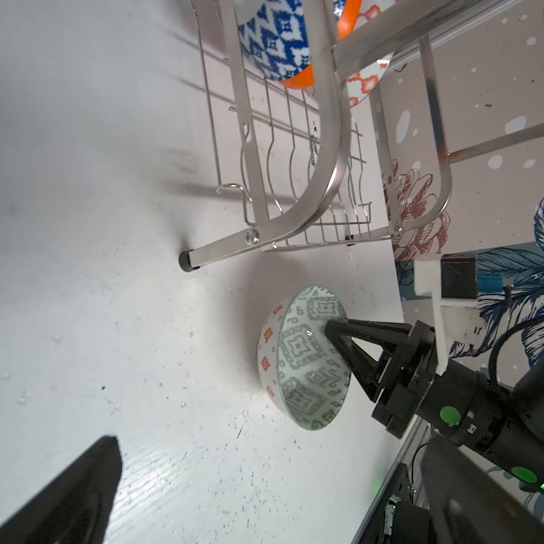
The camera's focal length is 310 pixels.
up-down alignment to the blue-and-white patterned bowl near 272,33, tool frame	Up by 5 inches.
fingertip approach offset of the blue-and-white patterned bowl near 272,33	8 inches.
